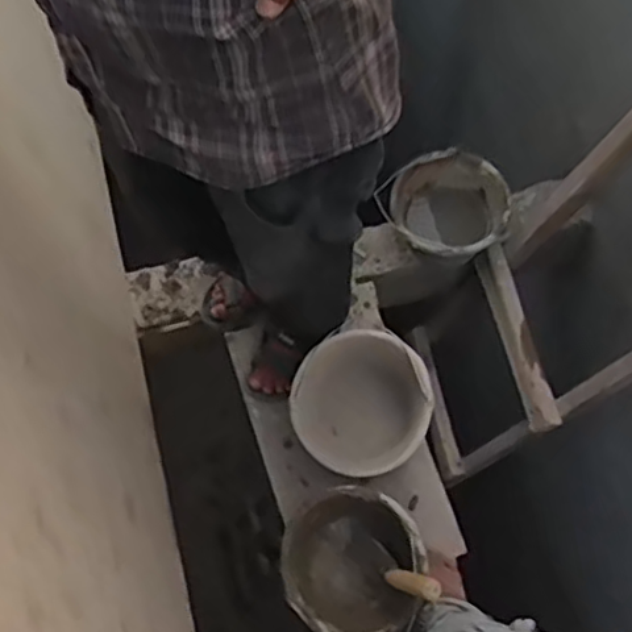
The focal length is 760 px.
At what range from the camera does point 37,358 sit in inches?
37.56

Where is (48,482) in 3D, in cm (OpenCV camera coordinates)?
(-30.9, 19.5, 88.1)

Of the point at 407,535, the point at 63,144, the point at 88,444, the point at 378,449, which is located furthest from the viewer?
the point at 63,144

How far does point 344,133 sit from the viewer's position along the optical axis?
2.219 feet

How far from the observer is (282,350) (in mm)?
1426

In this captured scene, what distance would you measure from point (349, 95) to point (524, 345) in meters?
1.055

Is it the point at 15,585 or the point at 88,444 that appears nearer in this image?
the point at 15,585

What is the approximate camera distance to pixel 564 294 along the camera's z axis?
170.2cm

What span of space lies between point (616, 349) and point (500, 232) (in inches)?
15.07

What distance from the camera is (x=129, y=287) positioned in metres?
1.762

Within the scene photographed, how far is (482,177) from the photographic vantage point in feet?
5.443

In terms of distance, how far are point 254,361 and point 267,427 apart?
0.130 meters

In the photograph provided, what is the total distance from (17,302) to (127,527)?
1.347 ft

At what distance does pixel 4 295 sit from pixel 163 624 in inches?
24.72

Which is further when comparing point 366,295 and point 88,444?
point 366,295

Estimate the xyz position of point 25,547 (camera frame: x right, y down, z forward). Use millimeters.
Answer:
(-295, 236, 767)

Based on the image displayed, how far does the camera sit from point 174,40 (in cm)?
59.7

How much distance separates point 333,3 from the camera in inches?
23.40

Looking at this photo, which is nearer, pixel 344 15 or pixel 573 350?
pixel 344 15

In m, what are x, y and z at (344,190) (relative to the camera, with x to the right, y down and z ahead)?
(0.030, -0.127, 0.798)

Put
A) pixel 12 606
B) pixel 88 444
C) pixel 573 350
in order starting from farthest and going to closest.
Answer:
pixel 573 350 > pixel 88 444 > pixel 12 606

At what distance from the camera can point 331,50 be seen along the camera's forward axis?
621 mm
